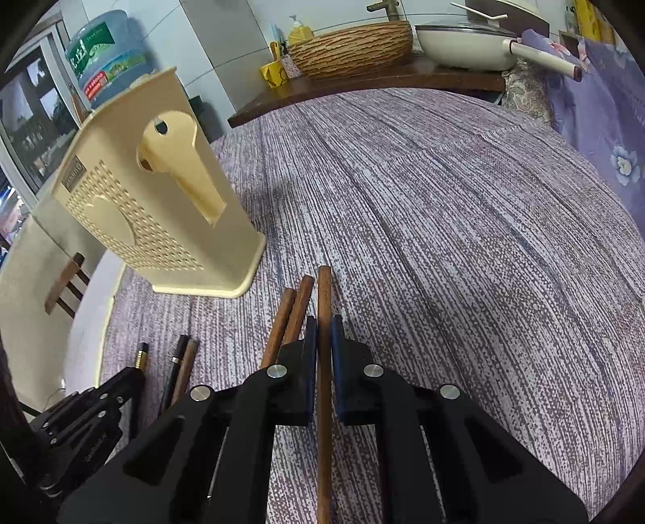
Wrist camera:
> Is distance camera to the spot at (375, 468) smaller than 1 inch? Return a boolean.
False
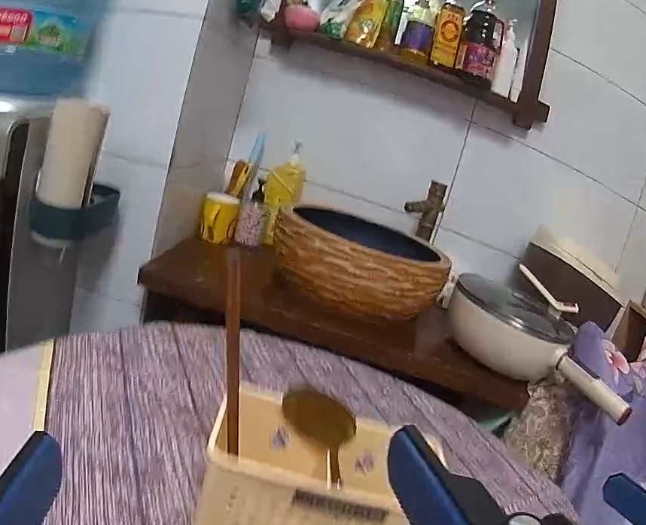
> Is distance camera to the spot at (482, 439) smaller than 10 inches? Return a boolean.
False
